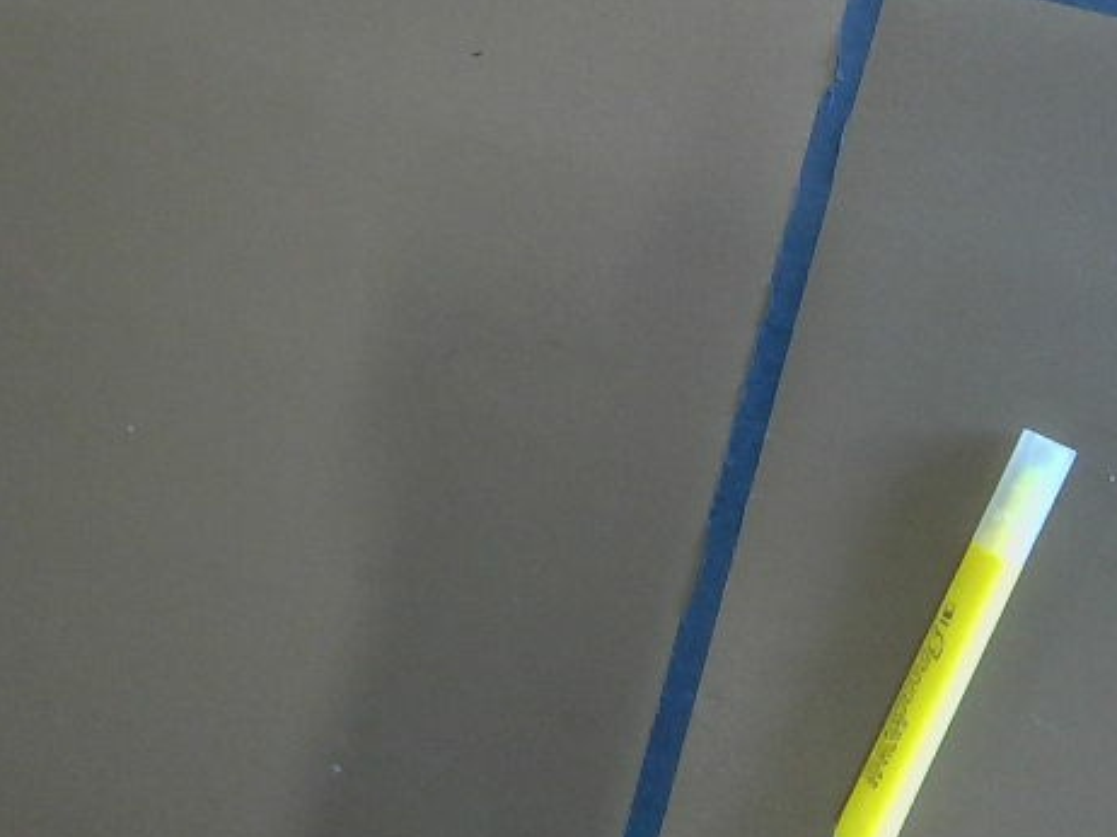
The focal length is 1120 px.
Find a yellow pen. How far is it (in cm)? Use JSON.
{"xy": [951, 683], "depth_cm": 31.2}
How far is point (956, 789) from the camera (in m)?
0.320
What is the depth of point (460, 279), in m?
0.338
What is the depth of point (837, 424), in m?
0.327
